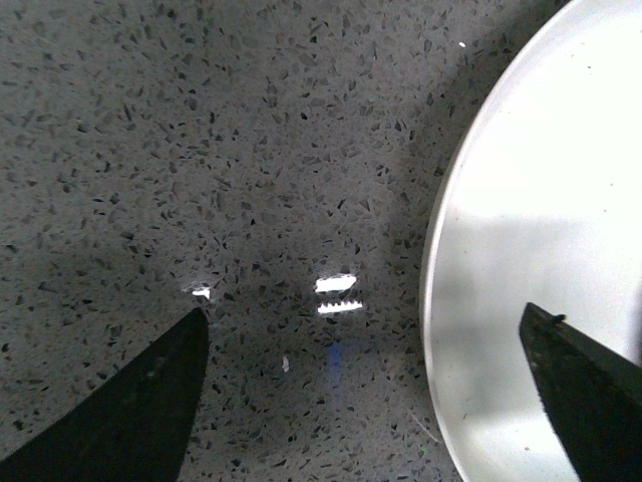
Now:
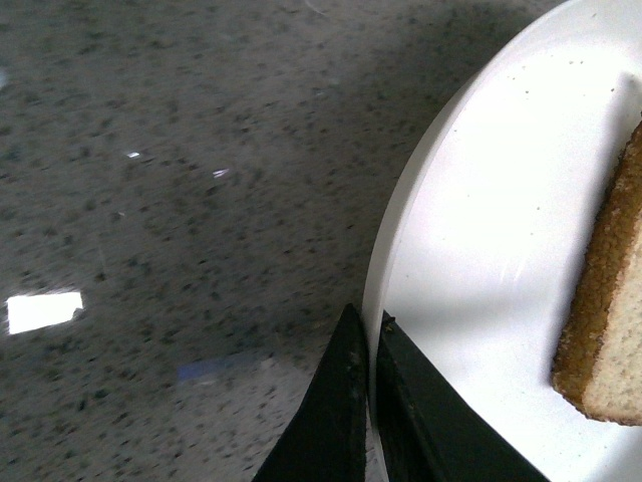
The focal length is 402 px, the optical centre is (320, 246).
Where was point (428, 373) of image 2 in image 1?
on the gripper
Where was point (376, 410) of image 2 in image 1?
on the gripper
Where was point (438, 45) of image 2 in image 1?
out of view
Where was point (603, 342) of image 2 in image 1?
out of view
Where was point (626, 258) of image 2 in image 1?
out of view
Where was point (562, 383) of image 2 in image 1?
out of view
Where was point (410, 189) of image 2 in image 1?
moved
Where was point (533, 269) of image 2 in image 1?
out of view
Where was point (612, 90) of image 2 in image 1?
out of view
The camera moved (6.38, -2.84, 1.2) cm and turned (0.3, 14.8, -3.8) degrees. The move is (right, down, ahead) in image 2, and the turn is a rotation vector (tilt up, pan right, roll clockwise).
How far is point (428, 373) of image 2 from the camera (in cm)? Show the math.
In image 1: it moves with the camera, so can't triangulate
Estimated depth ≈ 7.5 cm
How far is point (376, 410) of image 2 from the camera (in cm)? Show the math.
In image 1: it moves with the camera, so can't triangulate
Estimated depth ≈ 8.8 cm
